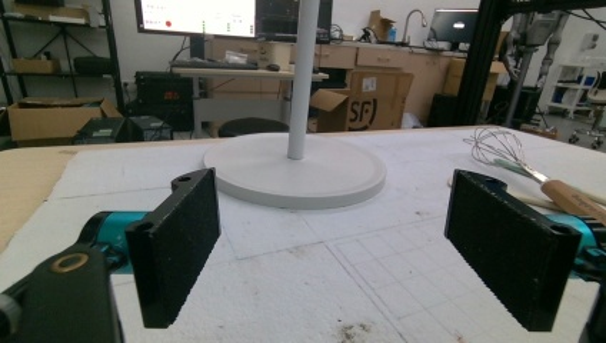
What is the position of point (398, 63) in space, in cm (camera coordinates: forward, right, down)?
(307.2, 94.1, -106.6)

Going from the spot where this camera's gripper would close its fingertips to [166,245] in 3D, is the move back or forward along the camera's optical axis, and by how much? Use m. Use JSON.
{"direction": "back", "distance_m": 0.046}

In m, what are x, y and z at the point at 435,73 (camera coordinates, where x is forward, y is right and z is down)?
(3.306, 1.412, -1.042)

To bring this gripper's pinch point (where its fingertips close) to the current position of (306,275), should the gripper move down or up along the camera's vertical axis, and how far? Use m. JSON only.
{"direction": "down", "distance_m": 0.058}

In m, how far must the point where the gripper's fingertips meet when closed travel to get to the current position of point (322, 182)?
0.191

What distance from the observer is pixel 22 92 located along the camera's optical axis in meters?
2.522

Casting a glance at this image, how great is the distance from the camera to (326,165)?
35.0cm

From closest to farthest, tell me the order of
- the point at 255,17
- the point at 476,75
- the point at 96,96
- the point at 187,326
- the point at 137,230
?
1. the point at 137,230
2. the point at 187,326
3. the point at 476,75
4. the point at 255,17
5. the point at 96,96

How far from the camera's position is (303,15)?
30.3 centimetres

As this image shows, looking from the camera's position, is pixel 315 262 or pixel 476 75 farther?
pixel 476 75

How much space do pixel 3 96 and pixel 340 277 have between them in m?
3.257

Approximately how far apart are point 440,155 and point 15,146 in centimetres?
271.7

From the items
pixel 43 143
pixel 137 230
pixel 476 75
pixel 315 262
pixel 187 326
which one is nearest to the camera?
pixel 137 230

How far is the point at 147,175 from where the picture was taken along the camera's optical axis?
0.318m

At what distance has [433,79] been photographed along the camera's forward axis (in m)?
3.324

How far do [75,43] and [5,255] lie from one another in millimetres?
3095

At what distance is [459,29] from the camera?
3446mm

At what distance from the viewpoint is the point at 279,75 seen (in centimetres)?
157.4

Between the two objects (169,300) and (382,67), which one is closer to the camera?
(169,300)

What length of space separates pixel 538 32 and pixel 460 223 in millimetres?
3786

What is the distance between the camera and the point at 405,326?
163mm

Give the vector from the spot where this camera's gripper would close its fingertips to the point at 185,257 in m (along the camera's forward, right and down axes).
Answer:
(-0.036, -0.039, 0.014)

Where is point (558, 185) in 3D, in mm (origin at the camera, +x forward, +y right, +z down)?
(302, 250, 14)

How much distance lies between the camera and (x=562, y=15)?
278.5 centimetres

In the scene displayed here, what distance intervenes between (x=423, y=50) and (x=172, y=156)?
333.6cm

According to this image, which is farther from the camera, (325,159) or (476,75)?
(476,75)

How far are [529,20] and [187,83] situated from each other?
3.190 meters
